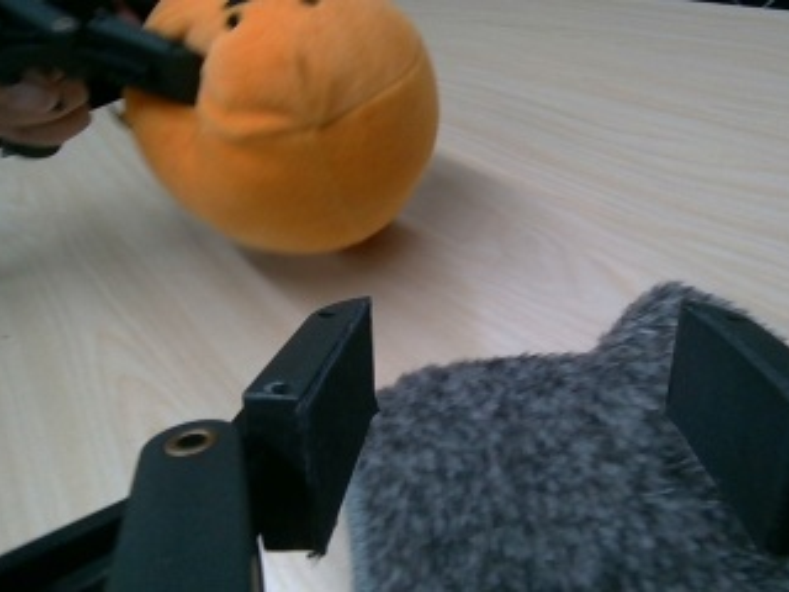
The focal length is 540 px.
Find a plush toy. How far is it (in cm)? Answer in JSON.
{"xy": [282, 127], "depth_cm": 19.3}
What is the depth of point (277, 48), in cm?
18.7
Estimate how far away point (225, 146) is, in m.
0.20
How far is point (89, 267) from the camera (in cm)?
31.4
